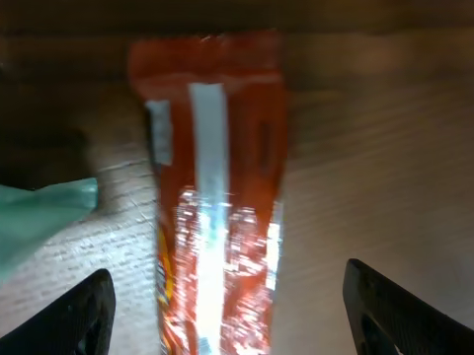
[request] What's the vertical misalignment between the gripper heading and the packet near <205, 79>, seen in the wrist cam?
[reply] 5.7 cm up
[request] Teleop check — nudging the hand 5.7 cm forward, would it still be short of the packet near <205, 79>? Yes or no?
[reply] no
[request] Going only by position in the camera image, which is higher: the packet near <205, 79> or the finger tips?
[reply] the packet near <205, 79>
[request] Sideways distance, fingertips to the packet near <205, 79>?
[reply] 0.5 cm to the left
